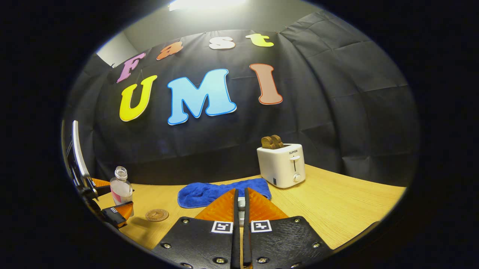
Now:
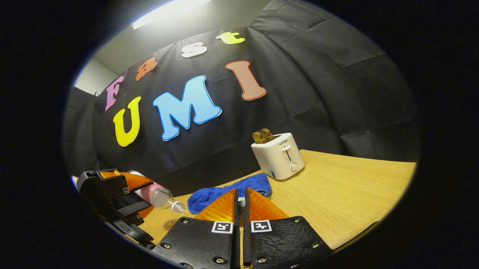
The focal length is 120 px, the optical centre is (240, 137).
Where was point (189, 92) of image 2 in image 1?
[207, 82]
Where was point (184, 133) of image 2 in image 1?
[192, 122]
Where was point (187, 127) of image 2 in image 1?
[197, 116]
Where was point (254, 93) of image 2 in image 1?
[271, 99]
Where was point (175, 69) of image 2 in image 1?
[199, 57]
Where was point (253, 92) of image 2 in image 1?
[270, 97]
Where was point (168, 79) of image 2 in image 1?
[190, 65]
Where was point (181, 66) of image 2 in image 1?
[205, 55]
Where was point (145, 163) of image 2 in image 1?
[142, 143]
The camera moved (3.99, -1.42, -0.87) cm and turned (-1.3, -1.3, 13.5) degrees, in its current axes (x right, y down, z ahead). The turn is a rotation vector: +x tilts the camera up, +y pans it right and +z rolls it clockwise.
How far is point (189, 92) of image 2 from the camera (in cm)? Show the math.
In image 1: (207, 82)
Lens distortion: too large to triangulate
Depth by eye ≈ 49.7 cm
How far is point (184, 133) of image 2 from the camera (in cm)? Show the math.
In image 1: (192, 122)
Lens distortion: small
Without the rotation = (192, 122) rotated by (1.3, 1.3, -13.5) degrees = (193, 131)
Shift in x = 193 - 184 = 9 px, too small to triangulate
Depth by eye ≈ 47.5 cm
